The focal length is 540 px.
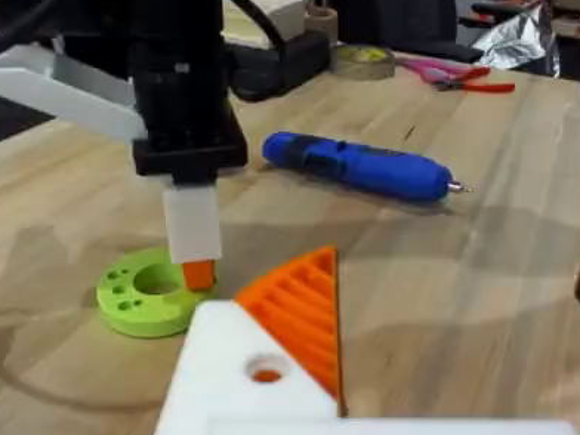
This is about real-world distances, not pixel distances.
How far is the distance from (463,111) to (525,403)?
0.506 m

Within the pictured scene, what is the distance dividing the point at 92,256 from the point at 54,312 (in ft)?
0.227

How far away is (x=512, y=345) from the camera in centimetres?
37.6

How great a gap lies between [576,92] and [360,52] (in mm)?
350

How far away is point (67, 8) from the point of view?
27.4cm

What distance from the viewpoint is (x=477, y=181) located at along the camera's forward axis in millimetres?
581

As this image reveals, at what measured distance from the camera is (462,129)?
697 millimetres

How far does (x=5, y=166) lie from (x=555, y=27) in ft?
5.745

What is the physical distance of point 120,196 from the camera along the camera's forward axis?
1.824 feet

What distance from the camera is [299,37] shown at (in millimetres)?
831

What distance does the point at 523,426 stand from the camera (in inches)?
4.02

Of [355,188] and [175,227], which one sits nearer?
[175,227]

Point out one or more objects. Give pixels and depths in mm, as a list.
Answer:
- screwdriver (360, 166): 539 mm
- green disc (148, 292): 430 mm

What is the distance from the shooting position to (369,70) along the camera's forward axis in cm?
85.1

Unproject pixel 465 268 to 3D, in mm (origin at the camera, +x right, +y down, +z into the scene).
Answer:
(151, 44, 452)

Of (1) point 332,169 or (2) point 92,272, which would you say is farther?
(1) point 332,169

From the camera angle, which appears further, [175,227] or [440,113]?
[440,113]

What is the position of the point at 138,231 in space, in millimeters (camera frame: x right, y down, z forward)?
(-137, 13, 502)
